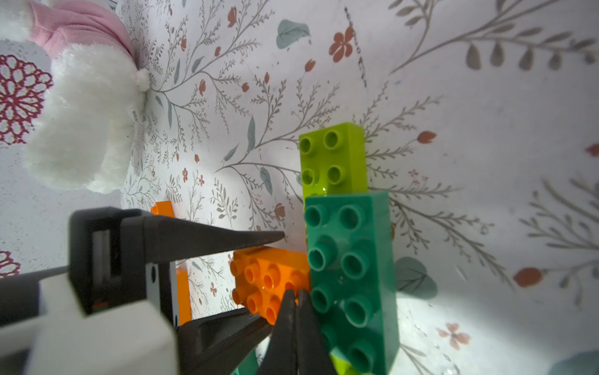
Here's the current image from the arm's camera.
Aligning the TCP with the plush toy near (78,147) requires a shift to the left.
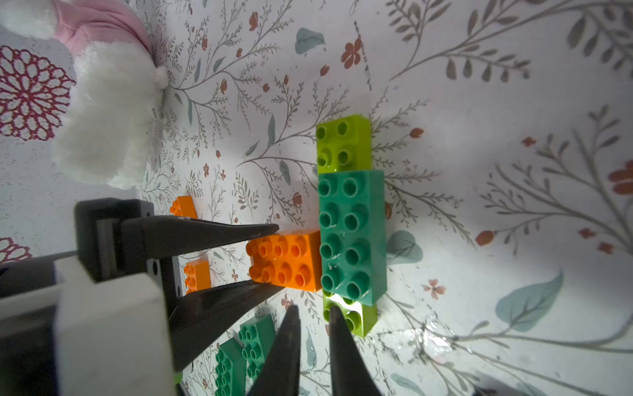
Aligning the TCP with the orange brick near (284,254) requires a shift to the left.
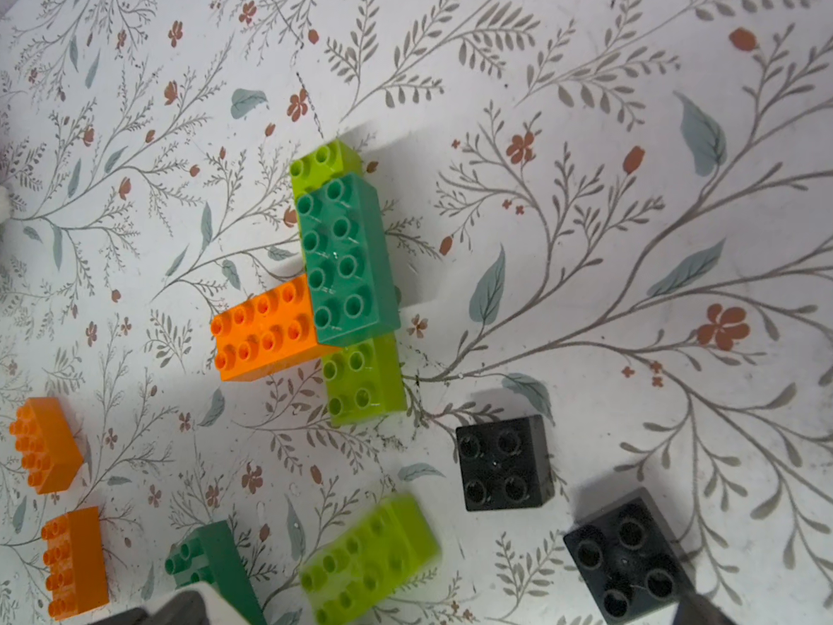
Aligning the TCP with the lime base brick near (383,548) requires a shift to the left.
